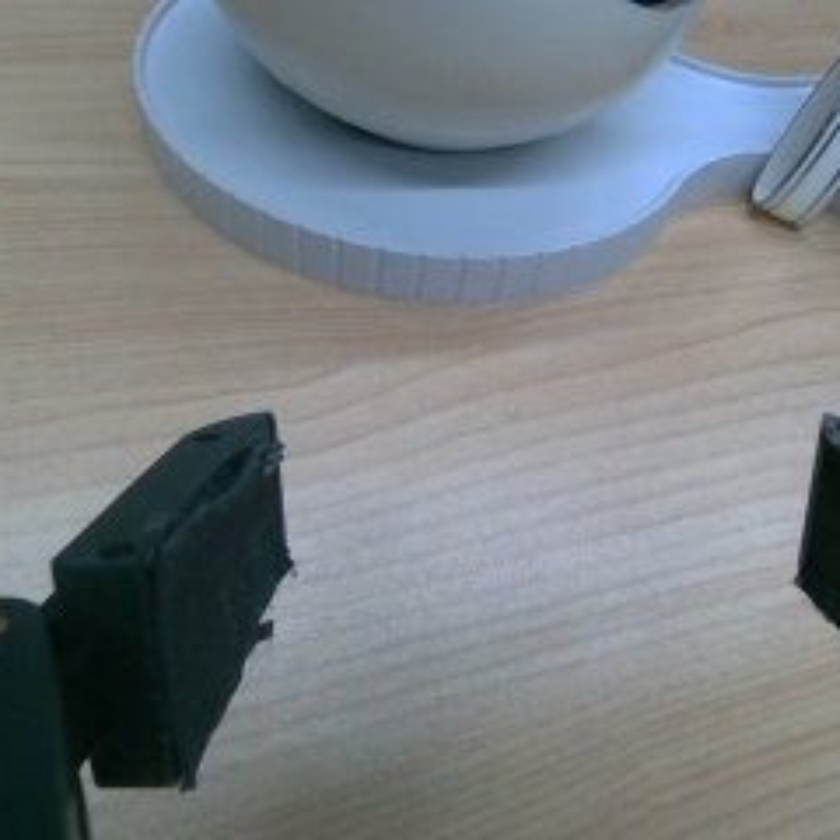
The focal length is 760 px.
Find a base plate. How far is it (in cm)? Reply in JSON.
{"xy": [502, 225], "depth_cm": 19.7}
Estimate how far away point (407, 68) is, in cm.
16.3
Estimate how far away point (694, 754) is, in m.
0.140
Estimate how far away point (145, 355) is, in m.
0.172
